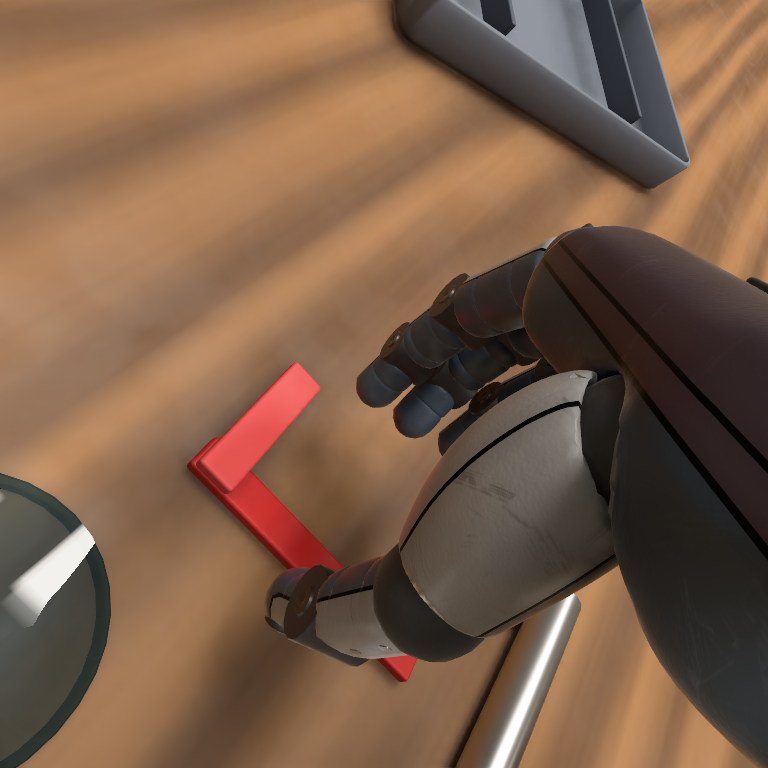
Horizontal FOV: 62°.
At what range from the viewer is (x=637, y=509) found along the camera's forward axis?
0.214ft

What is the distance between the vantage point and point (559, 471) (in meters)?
0.075

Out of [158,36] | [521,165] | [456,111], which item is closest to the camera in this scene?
[158,36]

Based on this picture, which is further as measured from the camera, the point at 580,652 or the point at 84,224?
the point at 580,652

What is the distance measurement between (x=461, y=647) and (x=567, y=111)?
33.9cm

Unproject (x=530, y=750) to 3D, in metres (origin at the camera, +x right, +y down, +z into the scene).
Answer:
(0.048, 0.121, 0.213)

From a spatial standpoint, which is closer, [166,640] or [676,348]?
[676,348]

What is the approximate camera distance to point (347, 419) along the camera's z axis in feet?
0.700

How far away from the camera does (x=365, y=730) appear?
7.09 inches

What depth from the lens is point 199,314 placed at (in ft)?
0.634

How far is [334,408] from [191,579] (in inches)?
2.79

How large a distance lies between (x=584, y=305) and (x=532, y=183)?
272mm

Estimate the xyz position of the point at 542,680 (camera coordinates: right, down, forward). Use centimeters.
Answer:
(5.0, 9.4, 20.5)

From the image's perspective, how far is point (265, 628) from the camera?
0.173 meters

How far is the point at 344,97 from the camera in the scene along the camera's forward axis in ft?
0.886

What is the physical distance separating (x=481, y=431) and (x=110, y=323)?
129 millimetres

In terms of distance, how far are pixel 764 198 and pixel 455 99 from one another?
41.3 cm

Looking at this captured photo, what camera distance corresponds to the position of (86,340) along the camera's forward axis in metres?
0.170

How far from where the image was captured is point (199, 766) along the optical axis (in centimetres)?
15.2

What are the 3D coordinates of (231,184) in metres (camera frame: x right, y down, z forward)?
(-0.052, -0.067, 0.218)

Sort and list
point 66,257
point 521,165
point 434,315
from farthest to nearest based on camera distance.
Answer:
point 521,165 → point 66,257 → point 434,315

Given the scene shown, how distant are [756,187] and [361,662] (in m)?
0.626
